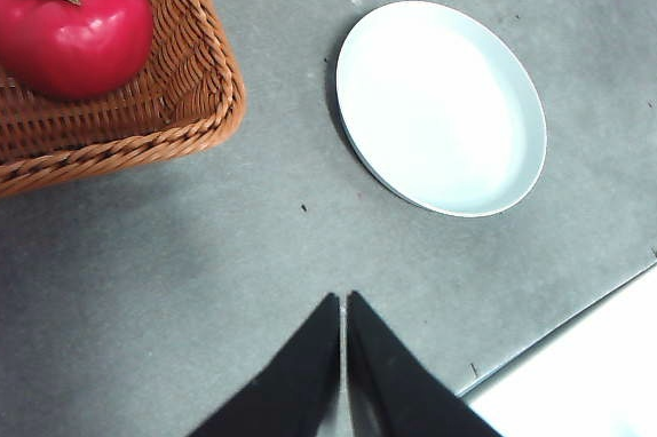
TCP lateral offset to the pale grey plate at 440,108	Right: 0.077 m.
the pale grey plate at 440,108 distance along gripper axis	0.314 m.
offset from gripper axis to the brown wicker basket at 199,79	Left: 0.086 m, up: 0.021 m.
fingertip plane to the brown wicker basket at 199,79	0.203 m.
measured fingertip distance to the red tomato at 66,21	0.217 m.
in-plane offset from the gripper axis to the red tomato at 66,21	Left: 0.135 m, up: 0.056 m.
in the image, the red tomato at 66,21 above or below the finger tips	Above.
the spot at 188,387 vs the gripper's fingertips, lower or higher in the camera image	Lower.
